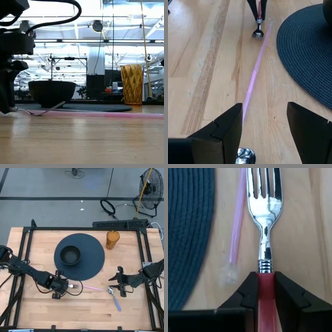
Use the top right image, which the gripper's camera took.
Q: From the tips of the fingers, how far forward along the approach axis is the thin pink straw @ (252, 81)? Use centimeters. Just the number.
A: 14.1
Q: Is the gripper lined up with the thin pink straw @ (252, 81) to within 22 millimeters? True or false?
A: False
